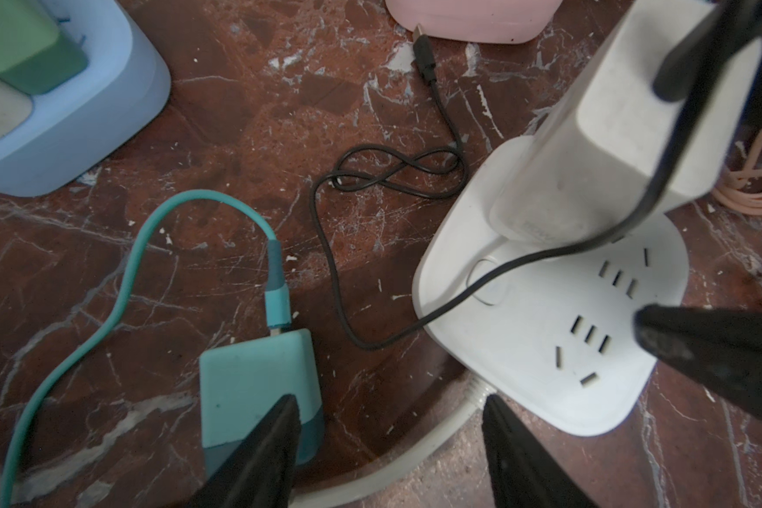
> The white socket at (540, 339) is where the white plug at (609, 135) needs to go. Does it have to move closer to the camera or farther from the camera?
Farther
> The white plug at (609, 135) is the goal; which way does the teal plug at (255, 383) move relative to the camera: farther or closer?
Closer
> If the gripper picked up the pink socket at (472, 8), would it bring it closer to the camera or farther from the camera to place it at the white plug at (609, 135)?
Closer
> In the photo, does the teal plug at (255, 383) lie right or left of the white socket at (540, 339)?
Left
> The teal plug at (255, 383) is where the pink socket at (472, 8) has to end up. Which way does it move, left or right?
Left
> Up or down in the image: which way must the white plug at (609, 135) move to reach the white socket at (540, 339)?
Down
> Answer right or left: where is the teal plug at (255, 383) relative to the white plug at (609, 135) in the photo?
Left
